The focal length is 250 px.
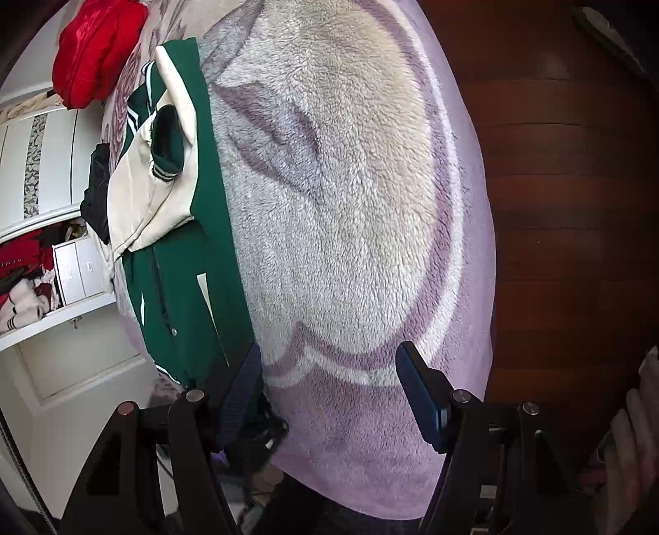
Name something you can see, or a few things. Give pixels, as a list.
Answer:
- red puffer coat (95, 50)
- bare purple blanket (350, 214)
- cream sleeve (148, 198)

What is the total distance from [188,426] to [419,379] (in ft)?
0.27

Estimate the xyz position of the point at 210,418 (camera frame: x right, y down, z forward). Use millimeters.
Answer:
(-36, 43, 64)

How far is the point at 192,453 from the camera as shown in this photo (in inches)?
1.80

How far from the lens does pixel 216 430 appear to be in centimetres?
6.2

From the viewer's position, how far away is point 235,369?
8.5 cm

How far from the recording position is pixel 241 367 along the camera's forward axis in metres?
0.09

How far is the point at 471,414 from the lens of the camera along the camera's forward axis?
6.3cm

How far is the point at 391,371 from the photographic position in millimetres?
154

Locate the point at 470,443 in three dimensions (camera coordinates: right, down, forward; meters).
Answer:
(0.040, 0.046, 0.051)

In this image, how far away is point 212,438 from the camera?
59 mm

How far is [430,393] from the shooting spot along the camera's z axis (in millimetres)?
79
